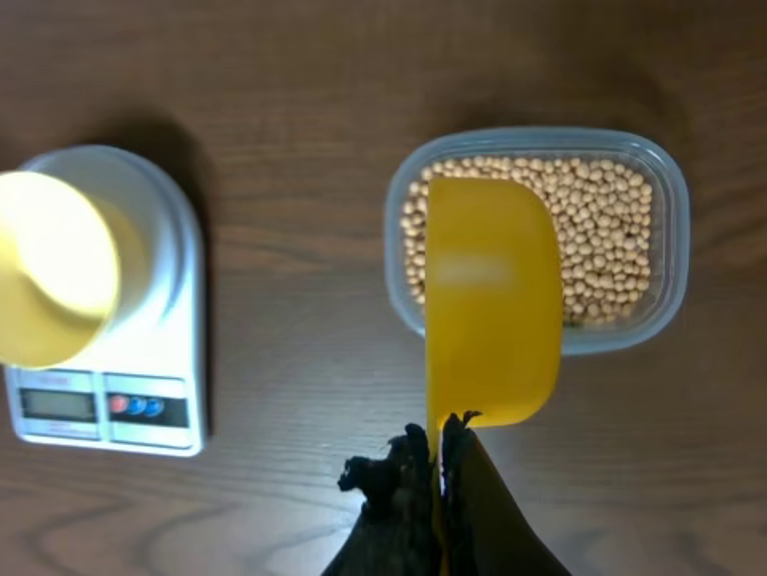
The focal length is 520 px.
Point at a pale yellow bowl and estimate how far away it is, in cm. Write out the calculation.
Pixel: (29, 274)
Endpoints: (27, 172), (27, 367)
Span in the image = 367 - 172 = 195 px
Physical span ~ 11.8 cm
Distance = focal length * physical span / span in the image = 520 * 11.8 / 195 = 31.5 cm
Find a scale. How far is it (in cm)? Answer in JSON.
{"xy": [117, 400], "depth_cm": 37.7}
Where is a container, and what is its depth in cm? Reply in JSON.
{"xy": [544, 143], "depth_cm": 28.0}
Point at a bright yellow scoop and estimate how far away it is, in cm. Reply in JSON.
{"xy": [494, 312], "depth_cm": 10.9}
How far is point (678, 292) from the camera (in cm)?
27.0
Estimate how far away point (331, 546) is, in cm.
38.3
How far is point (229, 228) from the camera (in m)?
0.38
